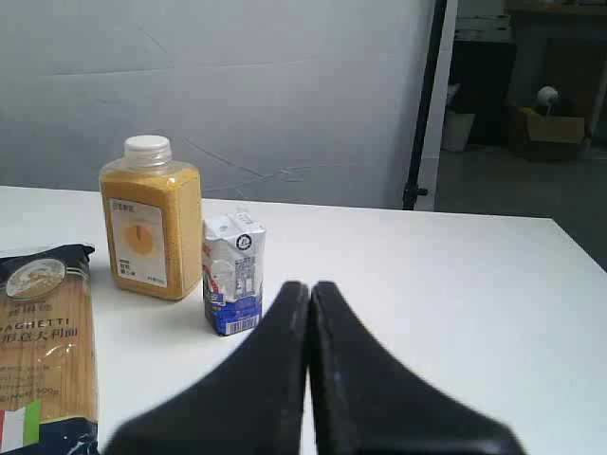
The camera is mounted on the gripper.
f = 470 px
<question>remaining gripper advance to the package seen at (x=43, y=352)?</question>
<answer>8.1 inches</answer>
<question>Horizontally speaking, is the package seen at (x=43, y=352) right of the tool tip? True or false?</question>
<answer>False</answer>
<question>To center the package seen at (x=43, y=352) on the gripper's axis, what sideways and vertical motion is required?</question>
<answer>7.9 inches to the left; 6.2 inches down</answer>
